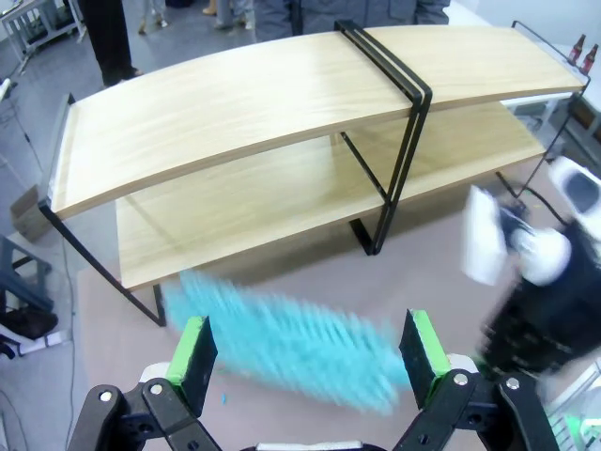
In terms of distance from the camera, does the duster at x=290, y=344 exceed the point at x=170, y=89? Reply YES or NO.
NO
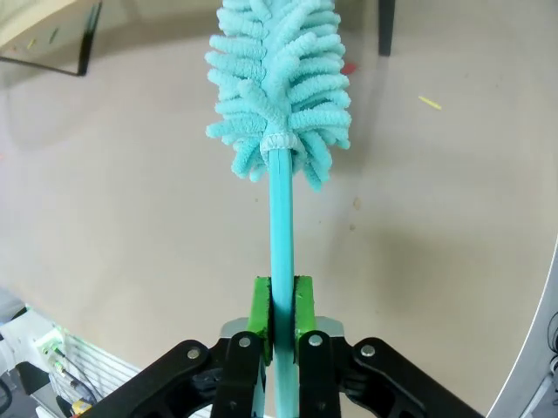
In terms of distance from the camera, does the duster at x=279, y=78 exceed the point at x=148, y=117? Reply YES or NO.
NO
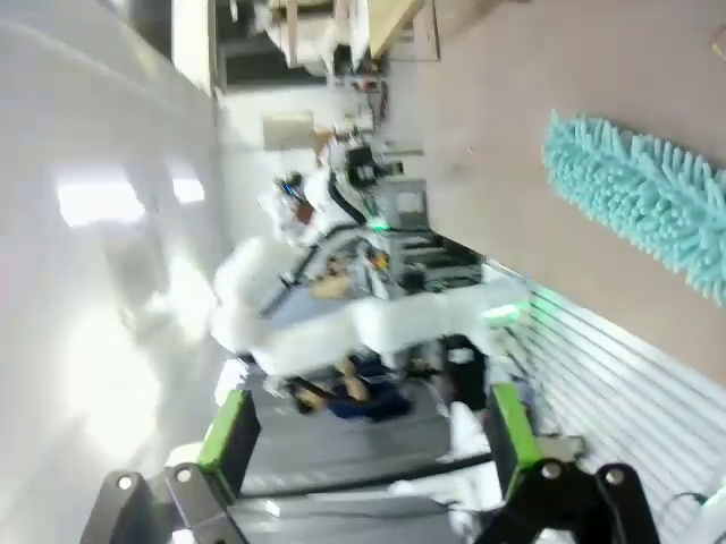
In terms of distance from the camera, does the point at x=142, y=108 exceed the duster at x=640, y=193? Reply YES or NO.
YES
